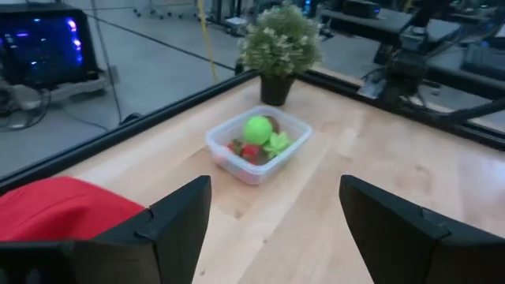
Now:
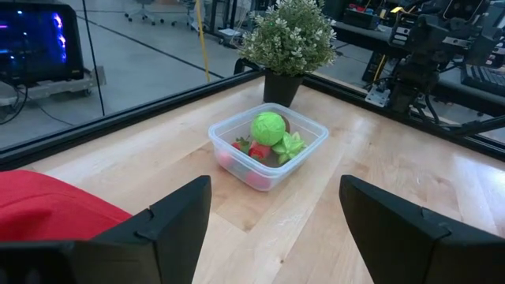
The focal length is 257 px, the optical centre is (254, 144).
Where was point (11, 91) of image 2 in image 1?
[35, 95]
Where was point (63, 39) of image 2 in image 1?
[78, 42]
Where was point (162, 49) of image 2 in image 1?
[170, 43]
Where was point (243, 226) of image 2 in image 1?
[234, 214]
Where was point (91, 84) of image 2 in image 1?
[106, 83]
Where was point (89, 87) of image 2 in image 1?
[104, 86]
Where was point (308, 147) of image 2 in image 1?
[293, 144]
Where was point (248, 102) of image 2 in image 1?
[245, 103]
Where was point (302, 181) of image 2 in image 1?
[289, 174]
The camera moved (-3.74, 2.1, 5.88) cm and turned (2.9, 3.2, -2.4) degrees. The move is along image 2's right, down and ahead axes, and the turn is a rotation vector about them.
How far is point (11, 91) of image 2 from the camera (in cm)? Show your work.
Same point in image 1: (35, 95)
Lens distortion: small
With the camera's turn undone = (35, 95) rotated by (-2.9, -3.2, 2.4) degrees = (13, 96)
Disparity in y = 96 - 91 = 5 px, too small to triangulate
Depth by eye ~ 157.1 cm
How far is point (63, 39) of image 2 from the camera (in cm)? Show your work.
Same point in image 1: (78, 42)
Lens distortion: small
With the camera's turn undone = (78, 42) rotated by (-2.9, -3.2, 2.4) degrees = (64, 45)
Disparity in y = 45 - 39 = 6 px, too small to triangulate
Depth by eye ~ 173.1 cm
